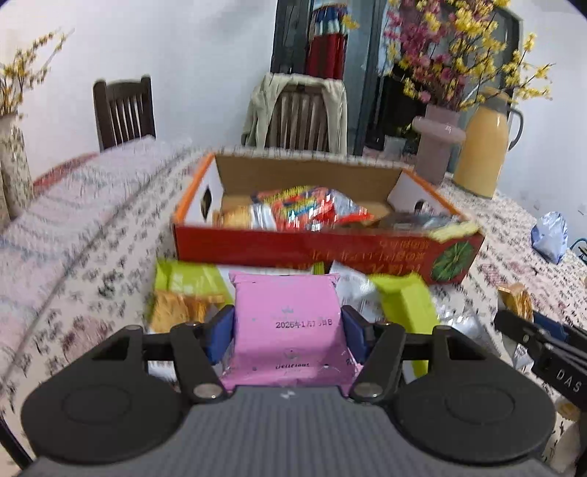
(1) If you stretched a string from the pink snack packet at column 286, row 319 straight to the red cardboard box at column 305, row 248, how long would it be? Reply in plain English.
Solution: approx 11.0 cm
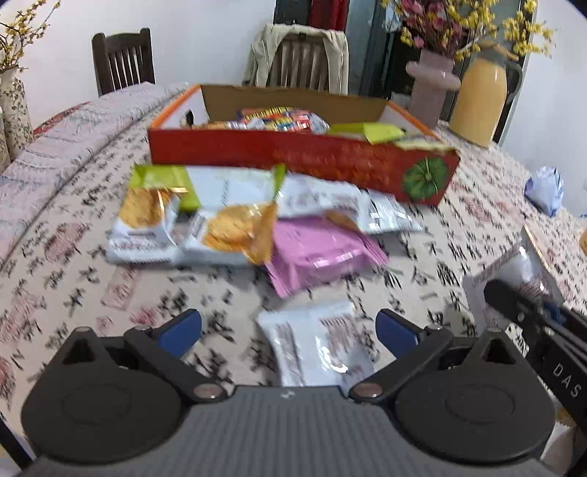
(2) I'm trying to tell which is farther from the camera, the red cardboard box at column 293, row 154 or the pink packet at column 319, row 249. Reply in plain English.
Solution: The farther one is the red cardboard box.
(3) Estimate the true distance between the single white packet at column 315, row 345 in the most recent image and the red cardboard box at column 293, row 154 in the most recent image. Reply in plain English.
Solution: Best guess: 16.8 cm.
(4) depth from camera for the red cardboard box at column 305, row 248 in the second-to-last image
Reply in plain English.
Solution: Estimated at 23.6 cm.
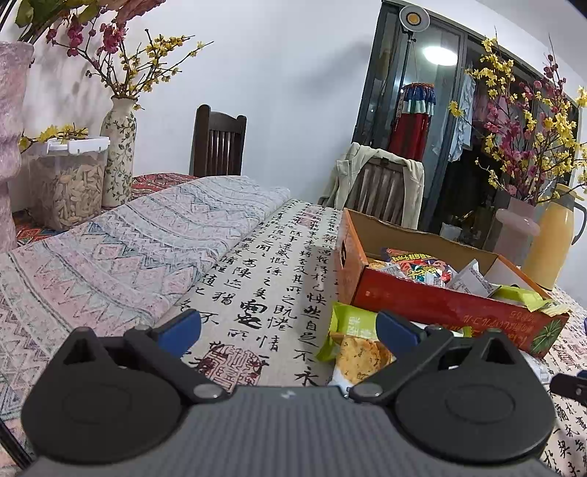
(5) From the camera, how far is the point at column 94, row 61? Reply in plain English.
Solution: It's 29.7 cm away.
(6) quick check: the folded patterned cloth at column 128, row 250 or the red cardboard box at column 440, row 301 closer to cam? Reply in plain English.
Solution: It looks like the red cardboard box is nearer.
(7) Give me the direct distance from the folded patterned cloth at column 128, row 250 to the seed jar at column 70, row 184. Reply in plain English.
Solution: It comes to 13.9 cm.
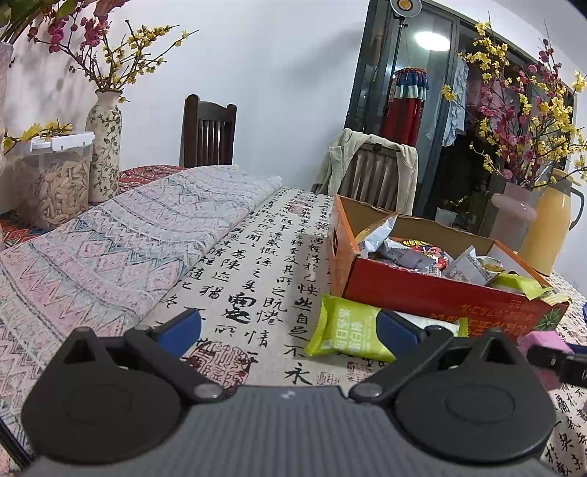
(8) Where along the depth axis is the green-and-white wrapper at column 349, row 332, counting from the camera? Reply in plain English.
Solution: It's about 20.3 cm away.
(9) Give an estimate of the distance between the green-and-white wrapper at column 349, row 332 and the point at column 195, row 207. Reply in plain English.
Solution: That's roughly 32.3 cm.
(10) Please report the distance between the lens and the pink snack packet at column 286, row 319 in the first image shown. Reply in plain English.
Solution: Its depth is about 13.2 cm.
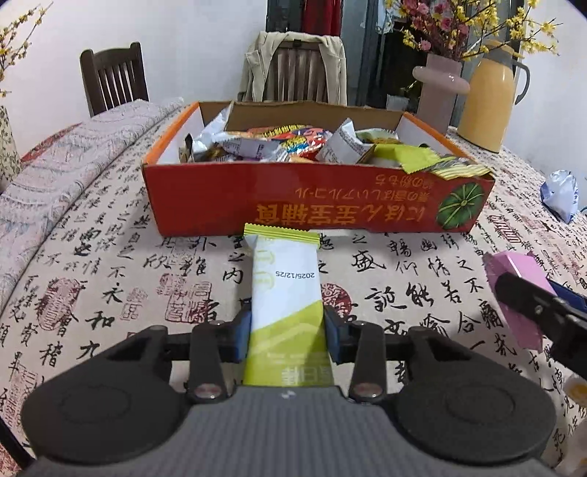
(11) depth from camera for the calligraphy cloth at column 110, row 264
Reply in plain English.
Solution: It's about 20.0 cm away.
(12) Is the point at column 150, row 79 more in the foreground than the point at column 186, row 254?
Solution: No
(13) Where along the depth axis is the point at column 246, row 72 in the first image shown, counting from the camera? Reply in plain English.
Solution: The depth is 165.2 cm.
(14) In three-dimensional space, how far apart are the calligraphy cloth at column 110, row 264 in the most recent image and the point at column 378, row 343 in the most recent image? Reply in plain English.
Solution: The distance is about 21.7 cm.
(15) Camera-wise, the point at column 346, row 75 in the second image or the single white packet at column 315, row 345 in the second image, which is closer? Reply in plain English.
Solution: Looks like the single white packet at column 315, row 345 in the second image.
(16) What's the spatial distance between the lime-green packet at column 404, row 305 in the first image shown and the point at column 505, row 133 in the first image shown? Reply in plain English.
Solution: Straight line: 71.9 cm.
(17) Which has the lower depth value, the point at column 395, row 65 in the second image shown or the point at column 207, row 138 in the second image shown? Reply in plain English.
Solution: Should be the point at column 207, row 138 in the second image shown.
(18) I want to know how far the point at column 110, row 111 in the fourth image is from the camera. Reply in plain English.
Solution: It's roughly 34.5 cm from the lens.
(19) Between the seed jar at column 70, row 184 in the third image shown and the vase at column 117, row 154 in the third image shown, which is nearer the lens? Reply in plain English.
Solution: The seed jar is the nearer one.
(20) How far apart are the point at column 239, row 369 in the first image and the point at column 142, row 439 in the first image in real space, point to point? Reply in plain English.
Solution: The distance is about 8.4 cm.
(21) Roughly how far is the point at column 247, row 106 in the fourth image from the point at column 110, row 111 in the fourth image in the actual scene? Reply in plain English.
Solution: Estimated: 115.7 cm.
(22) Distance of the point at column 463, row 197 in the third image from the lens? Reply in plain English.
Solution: Roughly 298.1 cm.
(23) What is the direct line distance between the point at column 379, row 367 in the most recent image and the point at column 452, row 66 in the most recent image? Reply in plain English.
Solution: Approximately 70.0 cm.
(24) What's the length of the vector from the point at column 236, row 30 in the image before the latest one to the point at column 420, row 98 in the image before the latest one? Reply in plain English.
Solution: Straight line: 107.4 cm.
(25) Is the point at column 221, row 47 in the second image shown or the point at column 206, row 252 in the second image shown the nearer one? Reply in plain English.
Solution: The point at column 206, row 252 in the second image shown is nearer the lens.
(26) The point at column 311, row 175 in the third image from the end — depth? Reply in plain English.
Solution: The point at column 311, row 175 in the third image from the end sits about 197.9 cm away.
